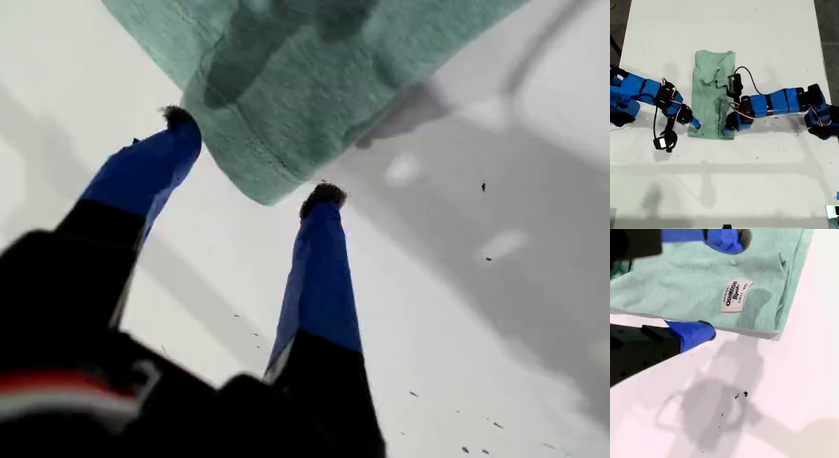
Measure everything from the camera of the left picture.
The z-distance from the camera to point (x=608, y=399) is 6.4 inches.
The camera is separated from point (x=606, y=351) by 6.0 inches.
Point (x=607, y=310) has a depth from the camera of 5.7 inches.
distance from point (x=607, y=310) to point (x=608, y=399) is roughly 1.6 inches
